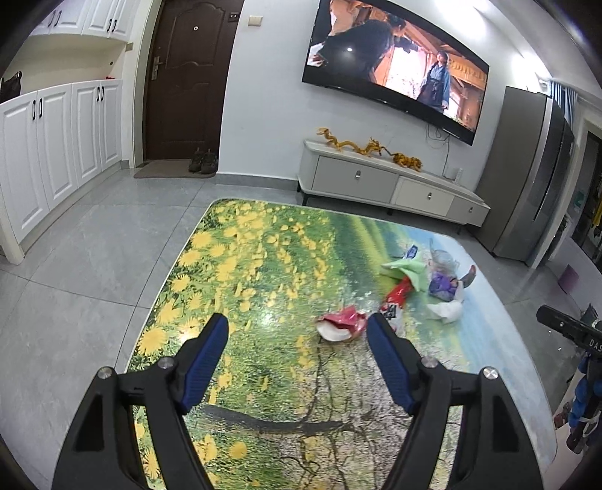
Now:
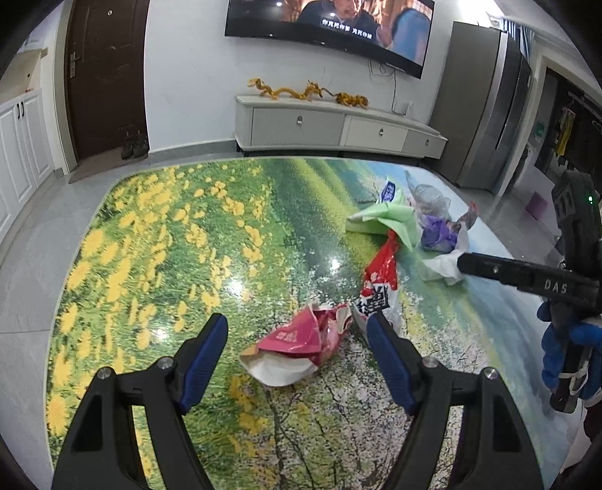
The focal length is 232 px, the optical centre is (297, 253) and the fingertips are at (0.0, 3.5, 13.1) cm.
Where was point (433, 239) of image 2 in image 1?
[435, 287]
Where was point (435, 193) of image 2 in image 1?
[447, 257]
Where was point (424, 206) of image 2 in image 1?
[438, 266]
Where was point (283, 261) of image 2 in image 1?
[338, 283]
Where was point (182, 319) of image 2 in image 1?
[272, 301]
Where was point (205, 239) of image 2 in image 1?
[290, 259]
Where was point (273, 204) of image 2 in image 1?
[335, 247]
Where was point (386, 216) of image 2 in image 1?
[407, 268]
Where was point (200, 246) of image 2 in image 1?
[286, 263]
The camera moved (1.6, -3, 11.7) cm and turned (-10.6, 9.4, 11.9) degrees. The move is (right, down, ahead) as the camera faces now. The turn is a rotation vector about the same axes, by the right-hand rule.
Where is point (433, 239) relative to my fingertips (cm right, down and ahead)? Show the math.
In image 1: (435, 287)
Lens distortion: too large to triangulate
Depth ≈ 20.9 cm
Right of the camera ≈ 14.0 cm
Down from the camera ≈ -1.5 cm
From the fingertips = (right, down, depth) - fingertips = (14.0, -1.5, 20.9) - (0.0, 3.5, 13.1) = (14.0, -5.0, 7.8) cm
Between the fingers? no
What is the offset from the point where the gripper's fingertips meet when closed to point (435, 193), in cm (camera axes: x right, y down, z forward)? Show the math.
In image 1: (447, 257)
Lens distortion: too large to triangulate
Depth ≈ 24.3 cm
Right of the camera ≈ 17.1 cm
Down from the camera ≈ -7.5 cm
From the fingertips = (right, down, depth) - fingertips = (17.1, -7.5, 24.3) - (0.0, 3.5, 13.1) = (17.1, -11.0, 11.2) cm
Between the fingers? no
